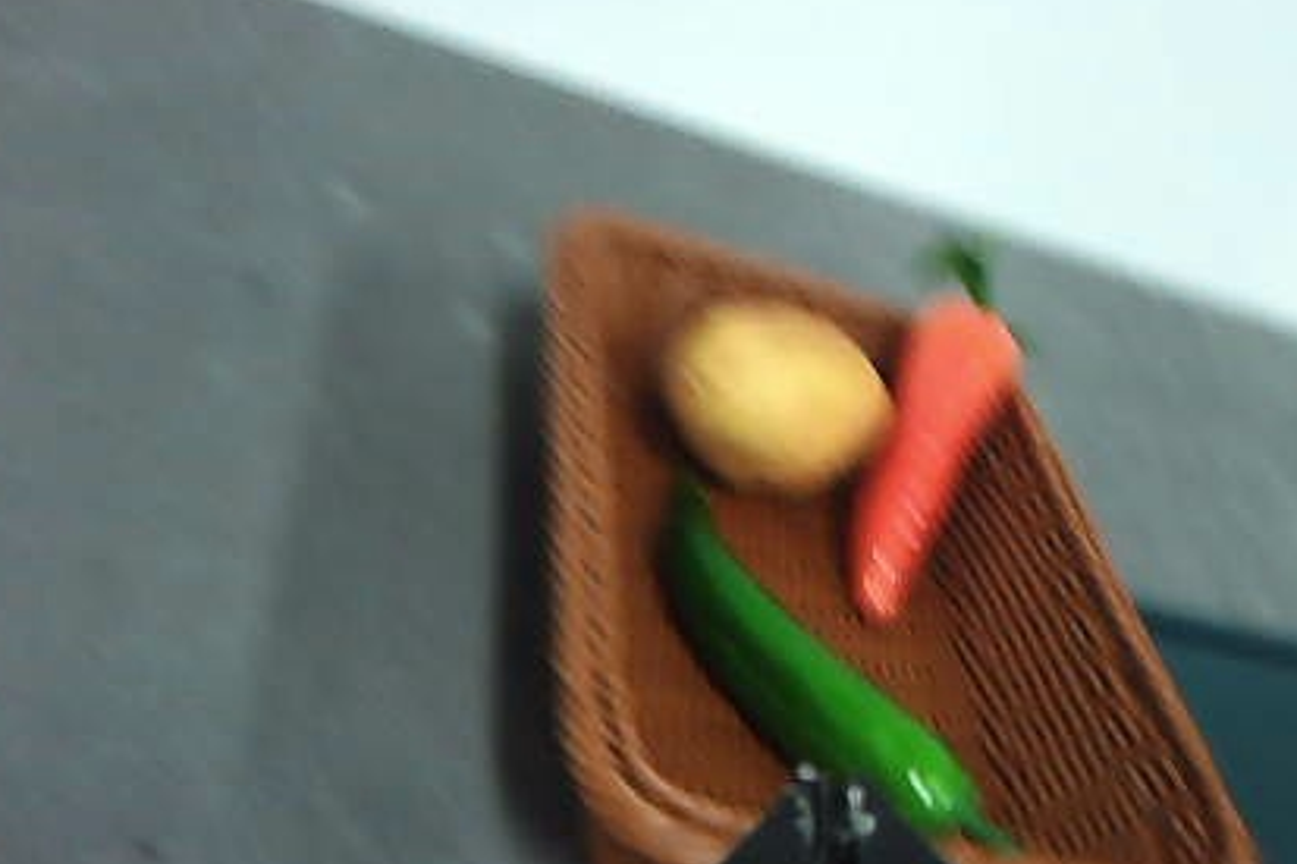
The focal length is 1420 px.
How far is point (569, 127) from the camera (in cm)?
71.7
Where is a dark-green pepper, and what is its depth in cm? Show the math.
Position in the image: (805, 673)
Edge pixels: (770, 741), (852, 663)
Size in the image = √((852 - 770)² + (741 - 663)²) = 113 px
Physical size ≈ 3.3 cm
Distance = focal length × physical size / size in the image = 1420 × 3.3 / 113 = 41.5 cm
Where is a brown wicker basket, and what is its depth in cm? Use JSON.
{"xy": [1100, 774], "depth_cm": 43.1}
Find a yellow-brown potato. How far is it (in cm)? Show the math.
Position in the image: (777, 394)
Edge pixels: (690, 315), (848, 473)
Size in the image = √((848 - 690)² + (473 - 315)²) = 223 px
Physical size ≈ 7.9 cm
Distance = focal length × physical size / size in the image = 1420 × 7.9 / 223 = 50.3 cm
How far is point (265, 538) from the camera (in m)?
0.412
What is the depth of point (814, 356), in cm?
49.5
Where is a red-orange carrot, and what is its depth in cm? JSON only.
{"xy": [924, 447], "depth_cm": 51.4}
